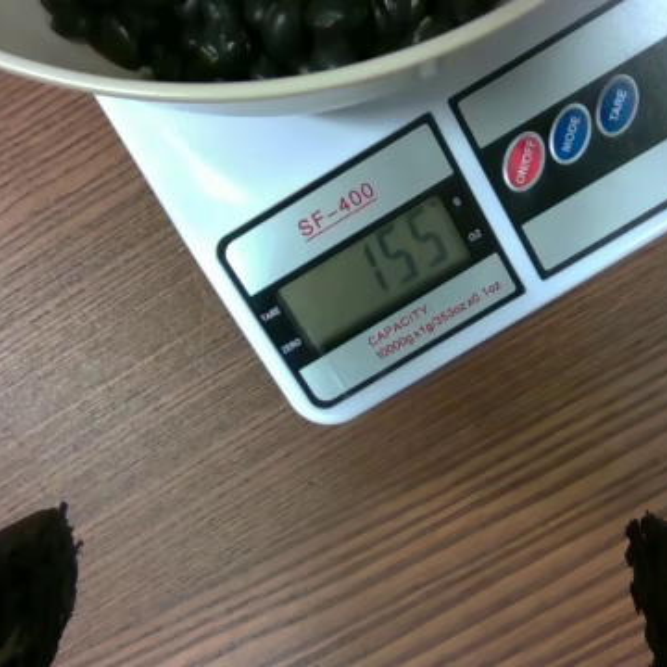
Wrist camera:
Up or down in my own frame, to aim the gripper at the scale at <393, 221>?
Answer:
Up.
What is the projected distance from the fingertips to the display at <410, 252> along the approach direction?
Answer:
Around 3.4 inches.
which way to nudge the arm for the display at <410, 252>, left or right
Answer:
Right.
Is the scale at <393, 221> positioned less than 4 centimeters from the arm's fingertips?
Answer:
No.
